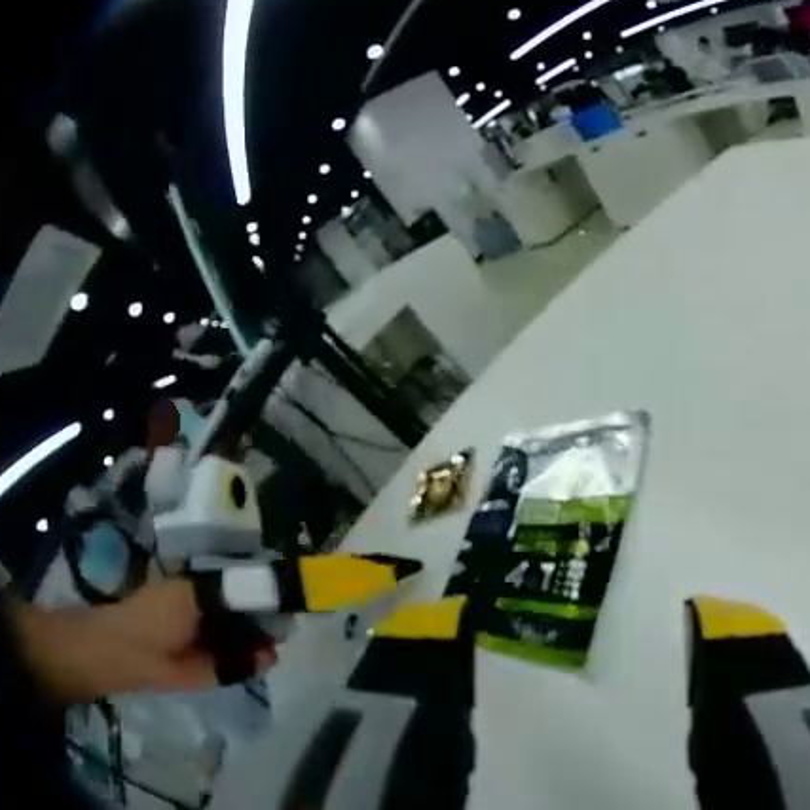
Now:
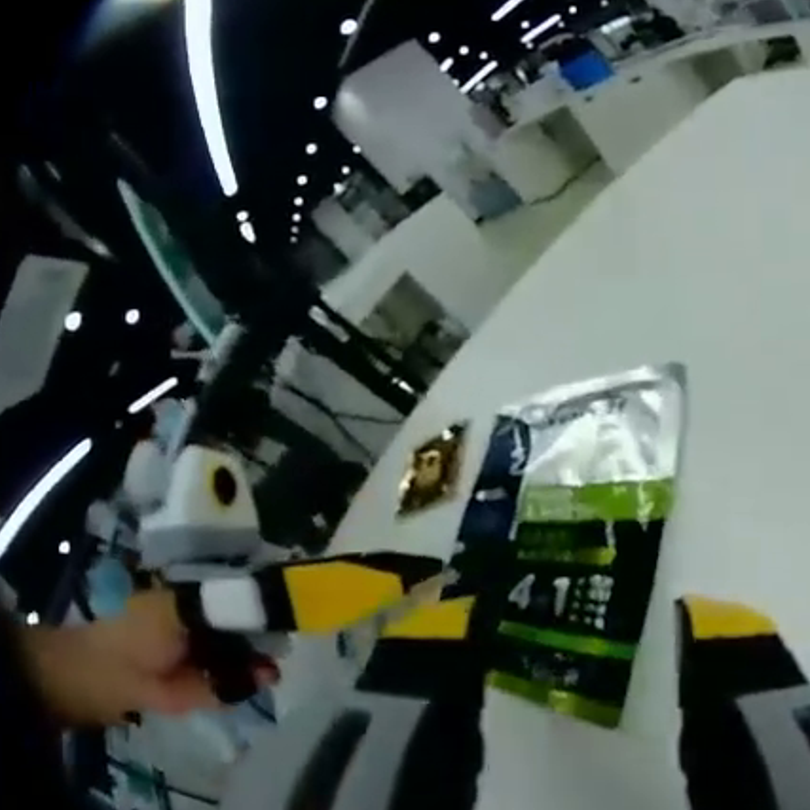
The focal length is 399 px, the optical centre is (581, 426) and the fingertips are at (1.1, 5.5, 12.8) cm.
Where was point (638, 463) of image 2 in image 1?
[608, 484]
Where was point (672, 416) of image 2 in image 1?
[636, 451]
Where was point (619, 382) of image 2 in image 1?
[598, 424]
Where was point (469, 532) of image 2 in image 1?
[475, 533]
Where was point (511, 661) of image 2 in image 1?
[503, 627]
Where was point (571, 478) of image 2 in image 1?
[558, 495]
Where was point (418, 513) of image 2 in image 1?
[430, 519]
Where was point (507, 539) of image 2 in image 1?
[506, 538]
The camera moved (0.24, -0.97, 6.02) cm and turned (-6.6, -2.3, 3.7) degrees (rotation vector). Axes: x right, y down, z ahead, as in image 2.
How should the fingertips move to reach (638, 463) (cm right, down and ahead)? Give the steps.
In image 1: (608, 484)
Lens distortion: small
With the camera's turn undone = (608, 484) rotated by (6.6, 2.3, -3.7) degrees = (626, 435)
Parallax in y = 435 - 463 = -28 px
Pixels from centre = 435 - 426 = 9 px
Depth = (focal length · move down - pixels from centre · move ahead) / parallax = (399 · (-0.97) - 9 · 6.02) / (-28) = (-387.03 - 54.18) / (-28) = -441.21 / (-28) = 15.8 cm
Right of the camera = (x - centre x) · depth / focal length = (638 - 581) · 15.8 / 399 = 2.3 cm
Down from the camera = (y - centre y) · depth / focal length = (463 - 426) · 15.8 / 399 = 1.5 cm
From the fingertips = (right, down, depth) - fingertips = (2.3, 1.5, 15.8) - (1.1, 5.5, 12.8) = (1.2, -4.0, 3.0) cm
Would the fingertips close on that exact spot? no
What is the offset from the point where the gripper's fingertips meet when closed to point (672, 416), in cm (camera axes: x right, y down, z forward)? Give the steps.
In image 1: (636, 451)
Lens distortion: small
With the camera's turn undone = (636, 451) rotated by (6.6, 2.3, -3.7) degrees = (652, 401)
Parallax in x = 652 - 672 = -20 px
Pixels from centre = 652 - 581 = 71 px
Depth = (focal length · move right - pixels from centre · move ahead) / parallax = (399 · 0.24 - 71 · 6.02) / (-20) = (95.76 - 427.42) / (-20) = -331.66 / (-20) = 16.6 cm
Right of the camera = (x - centre x) · depth / focal length = (672 - 581) · 16.6 / 399 = 3.8 cm
Down from the camera = (y - centre y) · depth / focal length = (416 - 426) · 16.6 / 399 = -0.4 cm
From the fingertips = (right, down, depth) - fingertips = (3.8, -0.4, 16.6) - (1.1, 5.5, 12.8) = (2.7, -5.9, 3.8) cm
Would the fingertips close on that exact spot? no
